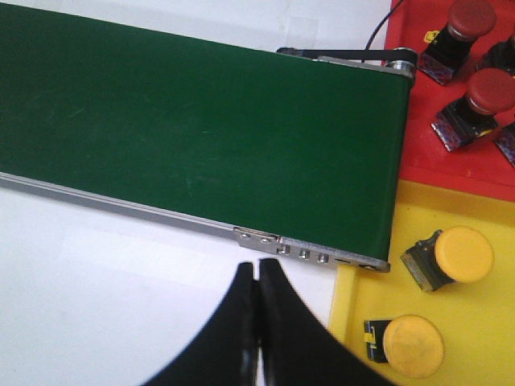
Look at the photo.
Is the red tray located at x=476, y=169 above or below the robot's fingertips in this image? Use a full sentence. In the image, the red tray located at x=476, y=169 is above the robot's fingertips.
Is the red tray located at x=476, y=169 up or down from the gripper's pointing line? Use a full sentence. In the gripper's own frame, the vertical direction toward the red tray located at x=476, y=169 is down.
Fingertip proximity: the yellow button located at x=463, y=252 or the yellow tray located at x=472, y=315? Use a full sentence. Measured against the yellow button located at x=463, y=252 and the yellow tray located at x=472, y=315, the gripper tips sit closer to the yellow button.
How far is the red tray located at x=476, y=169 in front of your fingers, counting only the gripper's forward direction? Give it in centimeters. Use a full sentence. To be level with the red tray located at x=476, y=169, the gripper must still advance 24.8 centimetres.
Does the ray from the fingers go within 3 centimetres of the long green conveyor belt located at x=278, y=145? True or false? true
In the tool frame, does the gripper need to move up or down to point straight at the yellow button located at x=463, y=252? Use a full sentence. In gripper coordinates, pointing straight at the yellow button located at x=463, y=252 requires the gripper to move down.
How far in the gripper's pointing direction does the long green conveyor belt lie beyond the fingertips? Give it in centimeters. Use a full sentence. Along where the gripper points, the separation between its tips and the long green conveyor belt is 19.8 centimetres.
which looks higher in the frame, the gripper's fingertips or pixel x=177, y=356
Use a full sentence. In the frame, the gripper's fingertips appear higher than pixel x=177, y=356.
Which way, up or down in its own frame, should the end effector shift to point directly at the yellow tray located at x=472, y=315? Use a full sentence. To aim directly at the yellow tray located at x=472, y=315, the end effector must shift, in its own frame, down.
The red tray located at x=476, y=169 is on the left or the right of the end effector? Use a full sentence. To bring the tool in line with the red tray located at x=476, y=169, nudge it right.
